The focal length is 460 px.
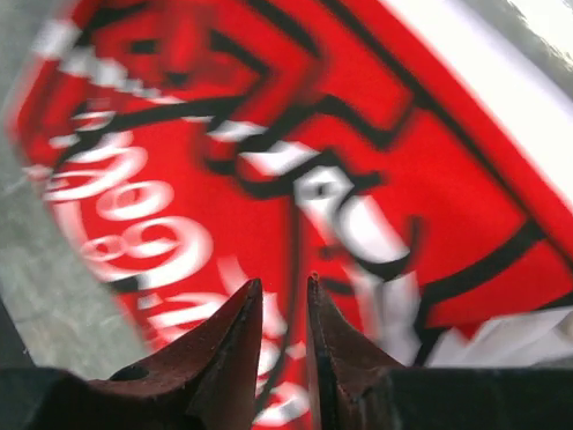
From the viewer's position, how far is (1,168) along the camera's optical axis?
402 millimetres

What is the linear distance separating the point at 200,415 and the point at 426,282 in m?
0.11

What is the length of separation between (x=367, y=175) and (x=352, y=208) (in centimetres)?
1.4

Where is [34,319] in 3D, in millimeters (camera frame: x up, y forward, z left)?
(-98, 425, 236)

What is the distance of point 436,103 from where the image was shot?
0.497ft

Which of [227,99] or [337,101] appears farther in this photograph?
[227,99]

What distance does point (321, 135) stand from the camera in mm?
173

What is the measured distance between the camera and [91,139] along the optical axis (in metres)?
0.24

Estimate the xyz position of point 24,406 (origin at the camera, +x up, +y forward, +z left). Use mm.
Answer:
(-14, 34, 20)

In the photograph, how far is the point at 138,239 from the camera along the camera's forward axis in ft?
0.76

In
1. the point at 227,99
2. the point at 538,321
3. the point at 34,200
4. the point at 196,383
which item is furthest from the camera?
the point at 34,200

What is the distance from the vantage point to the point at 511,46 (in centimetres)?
14.8

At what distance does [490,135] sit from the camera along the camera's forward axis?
14.4 centimetres

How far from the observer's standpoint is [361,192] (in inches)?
6.66

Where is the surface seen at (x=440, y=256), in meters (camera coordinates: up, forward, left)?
(-0.014, 0.157, -0.054)

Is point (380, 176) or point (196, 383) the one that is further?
point (380, 176)

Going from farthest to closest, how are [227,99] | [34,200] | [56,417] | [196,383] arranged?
[34,200] → [227,99] → [196,383] → [56,417]

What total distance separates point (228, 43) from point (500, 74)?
0.344 ft

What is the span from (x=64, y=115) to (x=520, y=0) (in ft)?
0.72

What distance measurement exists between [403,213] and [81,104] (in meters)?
0.18

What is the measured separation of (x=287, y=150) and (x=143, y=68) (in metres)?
0.09

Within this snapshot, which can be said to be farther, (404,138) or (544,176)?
(404,138)

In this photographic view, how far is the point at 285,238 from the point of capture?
0.618 feet
